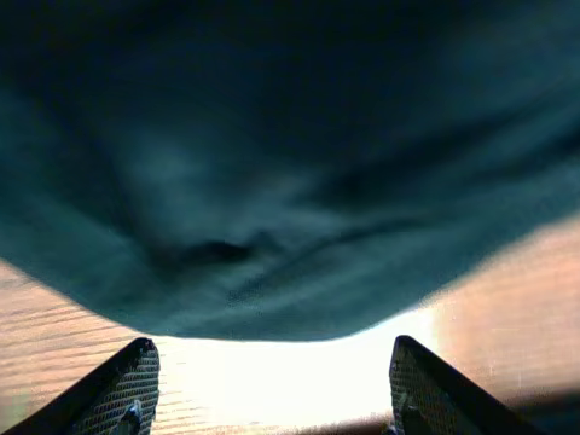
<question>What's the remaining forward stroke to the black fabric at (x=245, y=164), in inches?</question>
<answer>about 1.1 in</answer>
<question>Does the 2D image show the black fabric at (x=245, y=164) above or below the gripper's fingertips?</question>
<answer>above</answer>
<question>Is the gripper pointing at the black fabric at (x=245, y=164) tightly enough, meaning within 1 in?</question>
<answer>no</answer>
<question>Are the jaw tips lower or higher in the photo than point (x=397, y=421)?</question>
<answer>higher</answer>
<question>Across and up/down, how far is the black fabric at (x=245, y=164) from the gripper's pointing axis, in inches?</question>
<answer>0.2 in left, 1.5 in up</answer>
